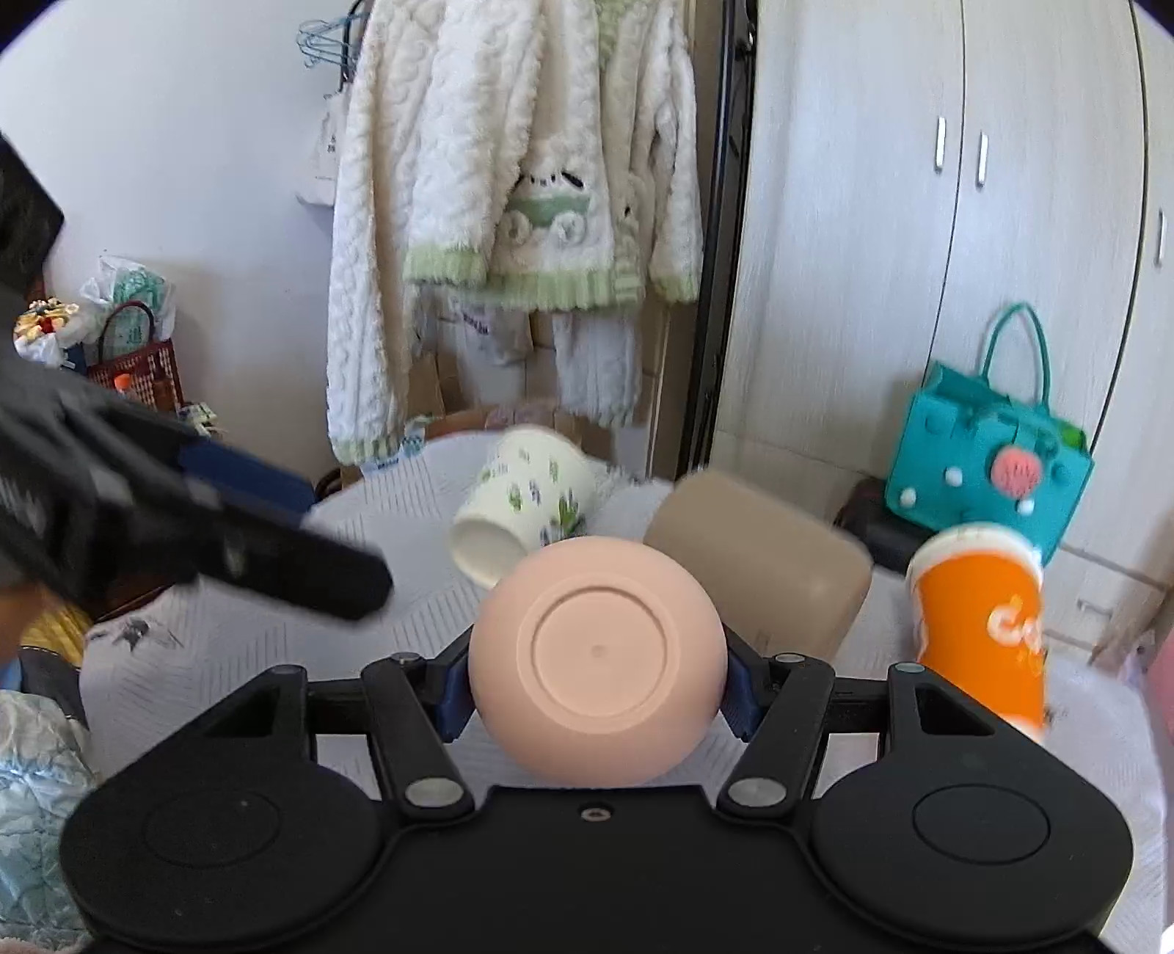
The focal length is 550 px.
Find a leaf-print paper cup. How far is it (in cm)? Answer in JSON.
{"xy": [532, 494], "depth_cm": 28.8}
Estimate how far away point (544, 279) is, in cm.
66.7
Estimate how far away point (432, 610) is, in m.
0.279
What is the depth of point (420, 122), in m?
0.679
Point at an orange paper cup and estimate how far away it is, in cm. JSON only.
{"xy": [976, 581], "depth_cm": 22.0}
